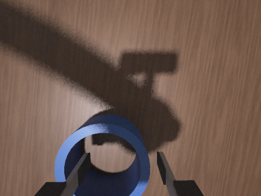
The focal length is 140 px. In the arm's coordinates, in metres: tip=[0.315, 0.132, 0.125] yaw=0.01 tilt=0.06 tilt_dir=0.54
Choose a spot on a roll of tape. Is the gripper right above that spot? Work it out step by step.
Roll of tape: at (98, 182)
Going straight down, the gripper lands at: (123, 142)
Gap right in the image: about -0.032 m
Gap up in the image: about -0.044 m
Image right, in the arm's axes = (cos(yaw), sin(yaw)) = (cos(0.01), sin(0.01)) = (1.000, 0.010)
Image up, in the arm's axes = (-sin(yaw), cos(yaw)) = (-0.010, 1.000)
Move = gap right * image right + gap up * image up = -0.032 * (1.000, 0.010) + (-0.044) * (-0.010, 1.000) = (-0.032, -0.044) m
Target = tip + move = (0.315, 0.132) + (-0.032, -0.044) = (0.283, 0.088) m
Length of the move = sqrt((-0.032)^2 + (-0.044)^2) = 0.054 m
Lined up (within 0.02 m)? 0.054 >= 0.02, so no
